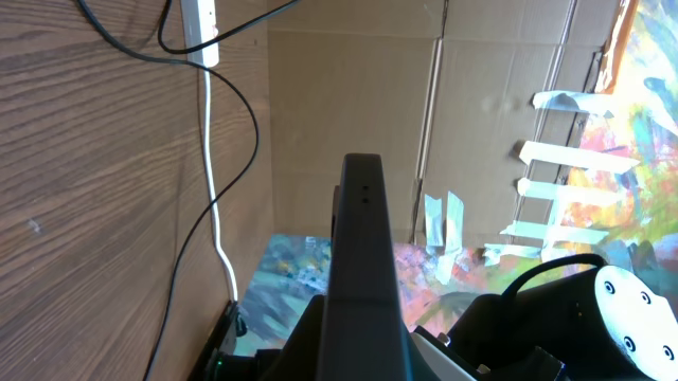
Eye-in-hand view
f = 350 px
Prompt: Give the pixel coordinates of a cardboard wall.
Response: 350,95

Prompt: Am I right that point 70,82 is closer to the camera than point 429,235, or not?
Response: yes

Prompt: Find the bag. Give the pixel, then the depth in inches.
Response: not visible

